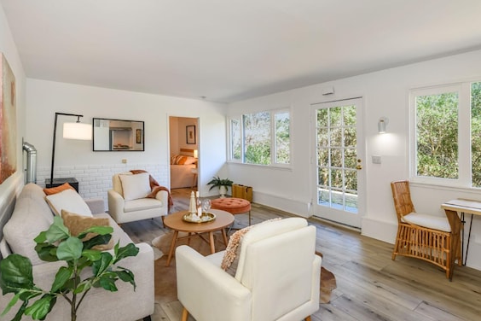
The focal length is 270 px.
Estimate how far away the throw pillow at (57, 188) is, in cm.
264.1
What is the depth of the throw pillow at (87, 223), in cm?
188.1
